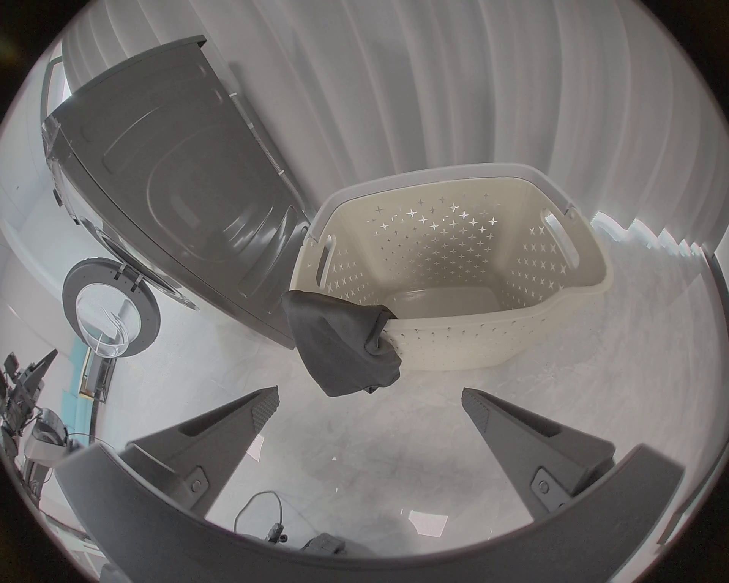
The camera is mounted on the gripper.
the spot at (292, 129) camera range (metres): 0.497
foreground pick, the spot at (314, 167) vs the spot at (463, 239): spot at (463, 239)
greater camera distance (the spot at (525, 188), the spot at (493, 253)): spot at (493, 253)
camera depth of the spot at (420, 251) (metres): 0.446
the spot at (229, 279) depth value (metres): 0.377
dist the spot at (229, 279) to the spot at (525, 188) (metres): 0.595
